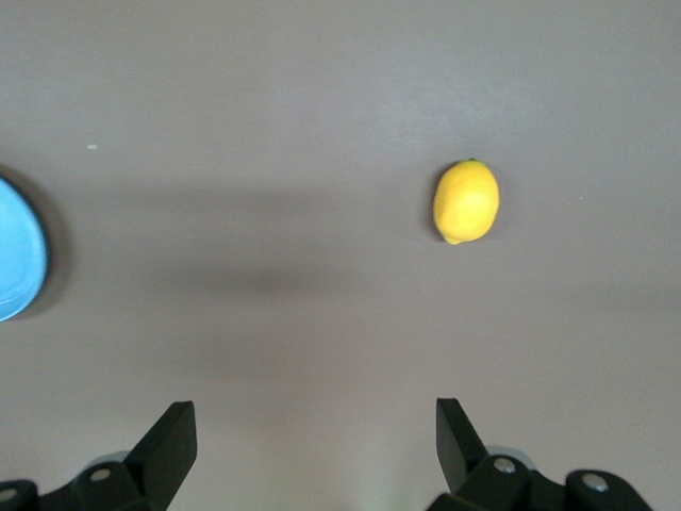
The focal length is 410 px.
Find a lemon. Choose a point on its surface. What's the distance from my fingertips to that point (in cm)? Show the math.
Where the fingertips would meet: at (316, 407), depth ≈ 16.4 cm
Lemon: at (466, 194), depth ≈ 41.4 cm
Ahead = object depth - fingertip depth = 41.4 - 16.4 = 25.0 cm
Right of the fingertips ≈ 13.5 cm
Down from the fingertips ≈ -12.3 cm
Straight-line distance = sqrt(ahead^2 + right^2 + down^2) = sqrt(25.0^2 + 13.5^2 + (-12.3)^2) = 31.0 cm
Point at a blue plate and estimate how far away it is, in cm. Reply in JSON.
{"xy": [22, 238], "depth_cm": 48.1}
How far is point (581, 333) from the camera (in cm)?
51.1
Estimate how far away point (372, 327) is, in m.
0.515
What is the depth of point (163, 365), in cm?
53.5
